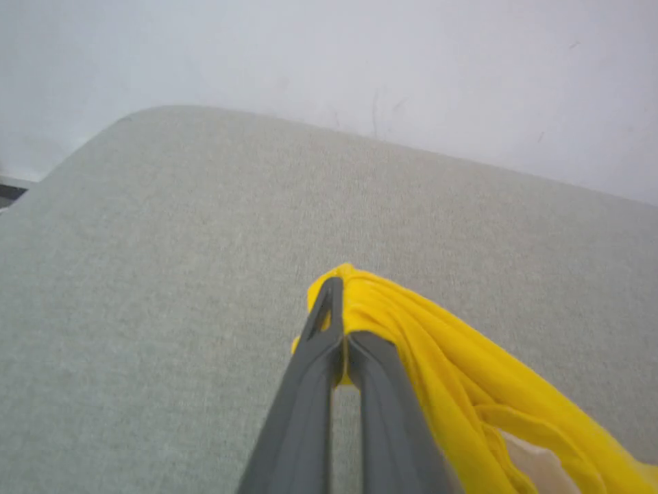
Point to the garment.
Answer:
(468, 384)

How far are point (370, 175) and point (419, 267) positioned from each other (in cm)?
11.4

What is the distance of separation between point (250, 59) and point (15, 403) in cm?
48.9

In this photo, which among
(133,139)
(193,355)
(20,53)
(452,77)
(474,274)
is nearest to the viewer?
(193,355)

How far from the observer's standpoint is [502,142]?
1.707ft

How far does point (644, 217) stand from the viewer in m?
0.321

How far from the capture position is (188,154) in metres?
0.304

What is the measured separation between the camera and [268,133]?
34.6 cm

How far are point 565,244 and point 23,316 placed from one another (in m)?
0.385

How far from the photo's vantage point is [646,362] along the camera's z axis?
19.9cm

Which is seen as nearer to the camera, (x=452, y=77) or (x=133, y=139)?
(x=133, y=139)

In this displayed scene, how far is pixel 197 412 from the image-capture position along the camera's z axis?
6.52 inches

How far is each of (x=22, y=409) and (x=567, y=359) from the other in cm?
29.6

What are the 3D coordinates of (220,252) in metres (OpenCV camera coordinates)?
(-0.072, 0.003, 0.229)

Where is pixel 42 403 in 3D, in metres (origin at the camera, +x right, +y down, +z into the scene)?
(-0.135, 0.074, 0.164)

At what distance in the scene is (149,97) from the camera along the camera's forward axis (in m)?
0.570

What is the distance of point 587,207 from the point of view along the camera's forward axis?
0.323 m

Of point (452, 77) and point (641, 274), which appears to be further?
point (452, 77)
